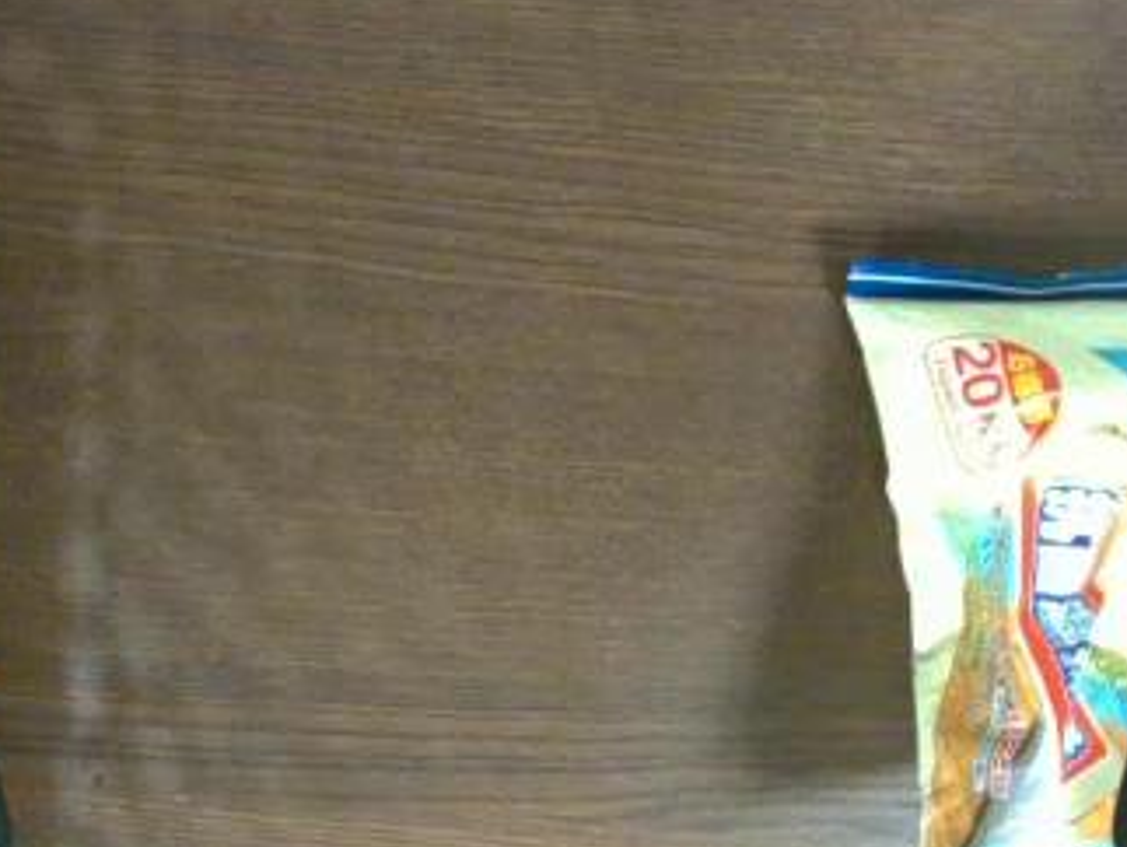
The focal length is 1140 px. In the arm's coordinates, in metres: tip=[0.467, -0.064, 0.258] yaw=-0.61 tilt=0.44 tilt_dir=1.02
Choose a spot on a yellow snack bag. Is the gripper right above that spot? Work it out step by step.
Yellow snack bag: pixel (1093, 397)
Spot straight below the gripper: (592, 474)
Gap right in the image ≈ 0.141 m
Gap up in the image ≈ 0.028 m
Image right, in the arm's axes = (cos(yaw), sin(yaw)) = (cos(-0.61), sin(-0.61)) = (0.820, -0.573)
Image up, in the arm's axes = (-sin(yaw), cos(yaw)) = (0.573, 0.820)
Move = gap right * image right + gap up * image up = 0.141 * (0.820, -0.573) + 0.028 * (0.573, 0.820) = (0.132, -0.058) m
Goal = tip + move = (0.467, -0.064) + (0.132, -0.058) = (0.599, -0.122) m
Distance to move = sqrt(0.132^2 + (-0.058)^2) = 0.144 m
Lined up (within 0.02 m)? 0.144 >= 0.02, so no
